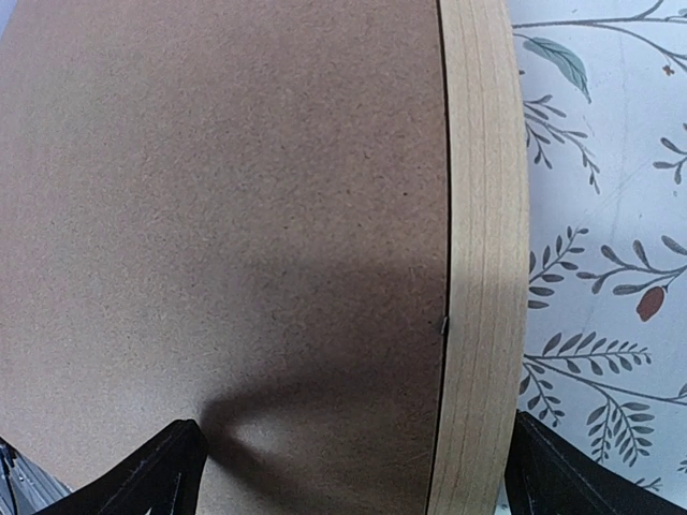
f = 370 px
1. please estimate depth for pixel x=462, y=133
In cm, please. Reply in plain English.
I'd estimate 9.4 cm.
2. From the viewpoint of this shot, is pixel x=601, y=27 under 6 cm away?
no
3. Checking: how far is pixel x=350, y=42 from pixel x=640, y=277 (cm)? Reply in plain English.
11.4 cm or so.
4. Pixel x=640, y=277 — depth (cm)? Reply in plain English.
Looks like 8.2 cm.
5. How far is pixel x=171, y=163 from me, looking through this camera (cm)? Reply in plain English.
Roughly 11.5 cm from the viewpoint.
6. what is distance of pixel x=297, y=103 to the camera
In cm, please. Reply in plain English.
The depth is 10.6 cm.
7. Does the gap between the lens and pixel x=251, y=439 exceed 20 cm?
no
